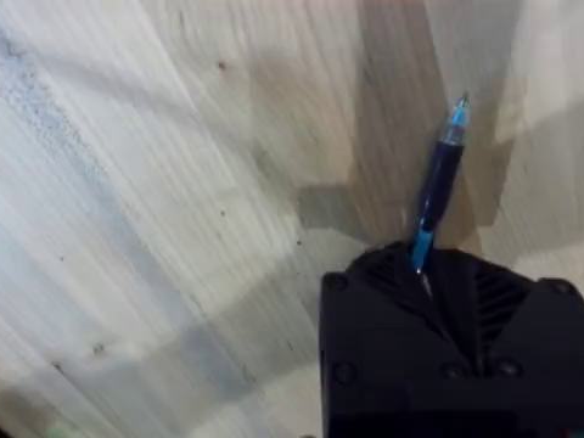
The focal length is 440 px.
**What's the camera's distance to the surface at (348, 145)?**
18.2 cm

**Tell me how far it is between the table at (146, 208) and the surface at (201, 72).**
6.5 cm

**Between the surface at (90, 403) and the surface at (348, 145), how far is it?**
20.7 cm

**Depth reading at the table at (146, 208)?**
19.6 cm

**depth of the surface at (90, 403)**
25.6 cm

